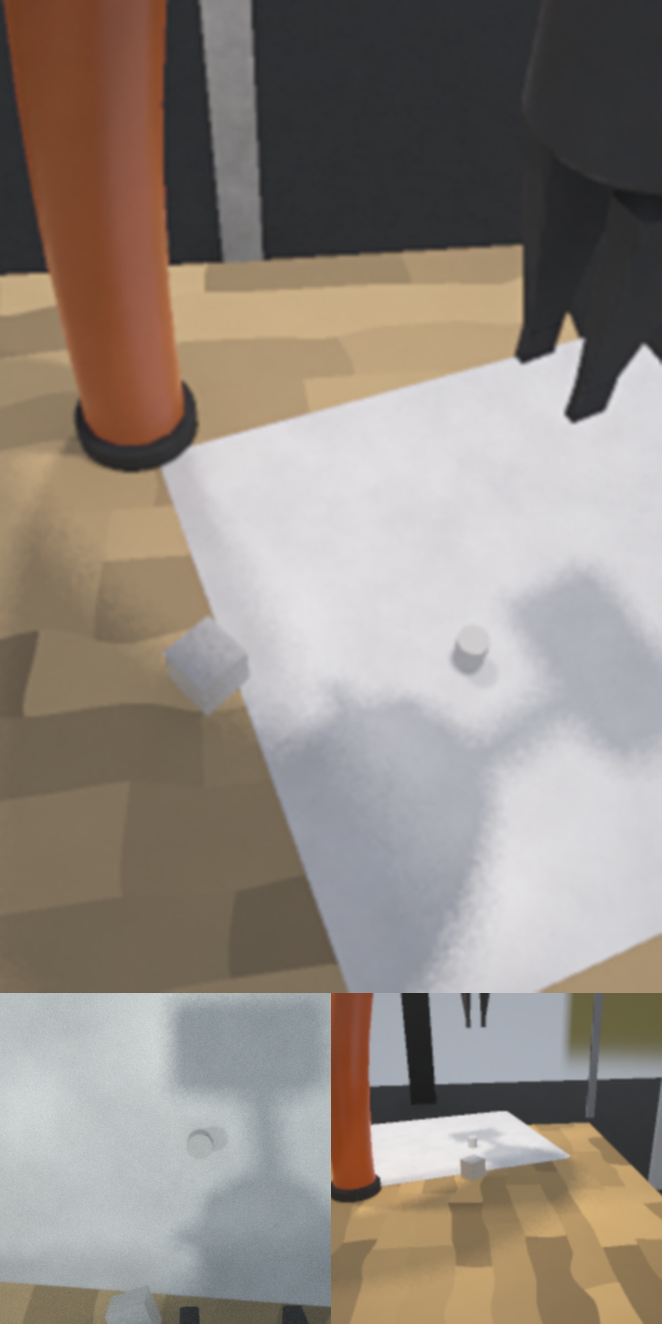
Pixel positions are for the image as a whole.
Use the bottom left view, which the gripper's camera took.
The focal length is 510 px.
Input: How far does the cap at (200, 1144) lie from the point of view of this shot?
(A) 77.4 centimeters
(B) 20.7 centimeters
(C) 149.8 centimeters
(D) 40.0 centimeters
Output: D
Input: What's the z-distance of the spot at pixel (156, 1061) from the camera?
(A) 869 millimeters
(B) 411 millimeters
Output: B
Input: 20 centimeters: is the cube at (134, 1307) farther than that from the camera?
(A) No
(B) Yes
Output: B
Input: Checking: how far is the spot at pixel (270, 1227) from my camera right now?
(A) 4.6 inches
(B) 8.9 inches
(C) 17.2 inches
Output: C
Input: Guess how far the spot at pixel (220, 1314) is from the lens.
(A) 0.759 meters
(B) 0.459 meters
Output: B
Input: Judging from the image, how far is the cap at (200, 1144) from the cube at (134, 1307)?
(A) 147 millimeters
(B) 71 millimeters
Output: A
